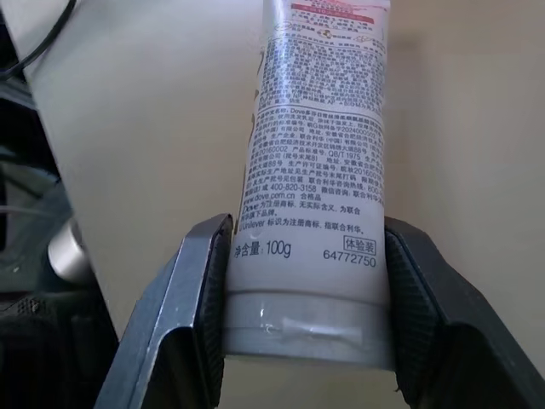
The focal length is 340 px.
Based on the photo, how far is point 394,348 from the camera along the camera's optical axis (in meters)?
0.071

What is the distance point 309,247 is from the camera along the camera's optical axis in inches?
2.88

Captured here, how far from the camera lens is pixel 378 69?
105mm

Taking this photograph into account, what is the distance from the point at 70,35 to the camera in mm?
262

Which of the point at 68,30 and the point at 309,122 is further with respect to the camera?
the point at 68,30

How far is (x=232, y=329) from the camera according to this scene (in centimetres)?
7.0

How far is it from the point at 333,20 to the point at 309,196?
0.208 ft

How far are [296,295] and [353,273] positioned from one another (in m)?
0.013

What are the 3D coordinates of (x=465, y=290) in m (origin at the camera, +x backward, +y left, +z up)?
(-0.063, -0.037, -0.016)

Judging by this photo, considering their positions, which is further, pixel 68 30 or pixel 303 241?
pixel 68 30

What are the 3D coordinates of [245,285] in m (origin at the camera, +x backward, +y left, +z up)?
(-0.073, 0.005, -0.018)

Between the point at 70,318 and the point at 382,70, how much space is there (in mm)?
290

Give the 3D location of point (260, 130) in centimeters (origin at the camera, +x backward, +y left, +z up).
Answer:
(-9.4, 0.2, 2.1)

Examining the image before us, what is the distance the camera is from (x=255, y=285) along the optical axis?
72 millimetres

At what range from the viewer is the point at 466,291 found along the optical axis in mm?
62

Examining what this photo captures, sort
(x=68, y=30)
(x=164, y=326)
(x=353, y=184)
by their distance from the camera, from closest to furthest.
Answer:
(x=164, y=326)
(x=353, y=184)
(x=68, y=30)

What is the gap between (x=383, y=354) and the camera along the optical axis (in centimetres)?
6.9

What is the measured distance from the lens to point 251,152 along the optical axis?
9.4 centimetres

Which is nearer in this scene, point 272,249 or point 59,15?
point 272,249

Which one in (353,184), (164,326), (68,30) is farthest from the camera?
(68,30)

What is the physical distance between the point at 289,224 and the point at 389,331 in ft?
0.103

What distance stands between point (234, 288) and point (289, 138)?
4.0 centimetres
